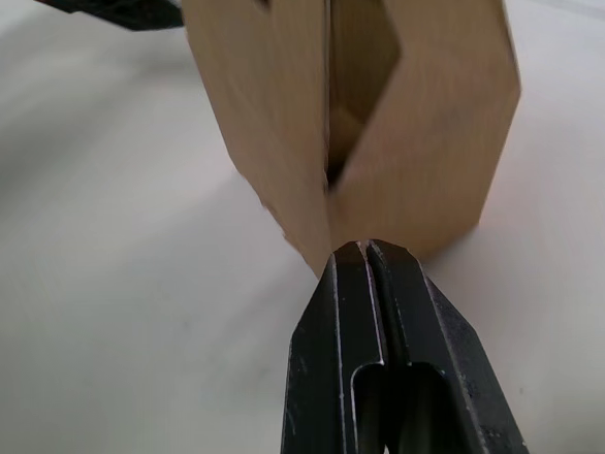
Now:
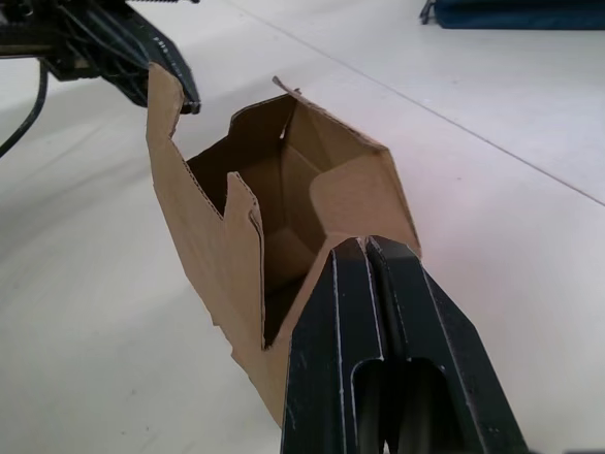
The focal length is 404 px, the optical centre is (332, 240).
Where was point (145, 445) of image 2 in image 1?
[206, 375]
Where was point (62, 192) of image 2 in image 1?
[51, 133]
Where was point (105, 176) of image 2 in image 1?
[95, 109]
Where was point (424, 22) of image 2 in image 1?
out of view
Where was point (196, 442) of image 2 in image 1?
[264, 363]
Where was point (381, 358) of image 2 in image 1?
on the gripper
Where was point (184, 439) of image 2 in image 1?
[249, 362]
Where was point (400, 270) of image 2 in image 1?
on the gripper
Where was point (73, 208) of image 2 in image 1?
[68, 148]
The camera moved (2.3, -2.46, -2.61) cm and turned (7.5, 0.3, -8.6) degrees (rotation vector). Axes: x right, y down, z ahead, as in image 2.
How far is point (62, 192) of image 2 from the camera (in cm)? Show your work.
Match in image 1: (51, 133)
Lens distortion: too large to triangulate
Estimated depth ≈ 26.9 cm
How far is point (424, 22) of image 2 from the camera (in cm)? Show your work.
Match in image 1: out of view, so can't triangulate
Estimated depth ≈ 43.2 cm
